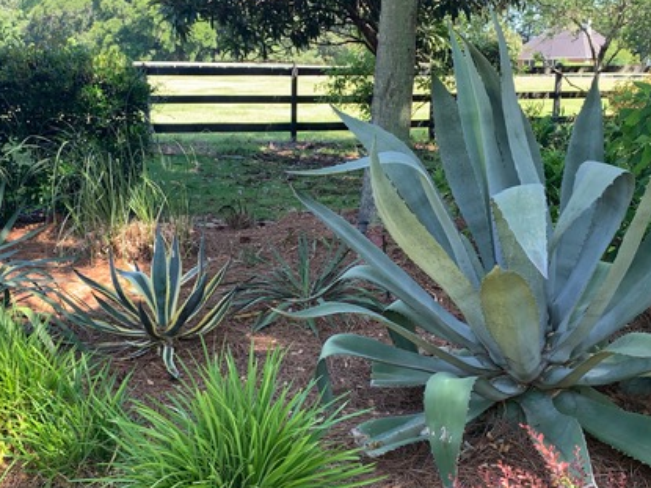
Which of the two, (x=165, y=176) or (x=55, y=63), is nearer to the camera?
(x=55, y=63)

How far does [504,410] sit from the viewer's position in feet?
9.41

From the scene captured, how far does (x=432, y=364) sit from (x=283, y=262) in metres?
1.69

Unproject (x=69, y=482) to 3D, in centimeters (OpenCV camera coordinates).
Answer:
(-94, 88, 275)

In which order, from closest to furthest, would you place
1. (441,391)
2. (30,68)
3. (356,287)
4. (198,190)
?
(441,391) < (356,287) < (30,68) < (198,190)

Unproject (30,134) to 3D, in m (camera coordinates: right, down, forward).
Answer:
(-2.52, -0.94, 6.43)

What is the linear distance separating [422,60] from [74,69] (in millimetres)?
5763

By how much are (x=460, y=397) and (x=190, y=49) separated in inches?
2332

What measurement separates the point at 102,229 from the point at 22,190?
1.43 metres

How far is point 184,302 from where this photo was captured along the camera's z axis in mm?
4004

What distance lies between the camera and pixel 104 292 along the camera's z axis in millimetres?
3837

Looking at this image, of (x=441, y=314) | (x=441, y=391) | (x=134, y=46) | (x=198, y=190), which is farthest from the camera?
(x=134, y=46)

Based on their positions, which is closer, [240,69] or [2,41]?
[2,41]

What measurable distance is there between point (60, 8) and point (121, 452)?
82948mm

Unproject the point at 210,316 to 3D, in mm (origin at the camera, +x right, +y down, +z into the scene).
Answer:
(-586, 370, 3859)

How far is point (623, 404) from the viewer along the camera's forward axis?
10.2 ft

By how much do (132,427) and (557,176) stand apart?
313cm

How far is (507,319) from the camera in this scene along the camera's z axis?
2522 mm

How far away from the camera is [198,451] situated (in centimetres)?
244

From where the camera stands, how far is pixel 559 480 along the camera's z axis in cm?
203

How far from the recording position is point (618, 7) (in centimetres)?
1648

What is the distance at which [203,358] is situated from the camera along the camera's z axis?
3.74 meters

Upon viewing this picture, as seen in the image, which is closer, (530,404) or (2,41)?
(530,404)
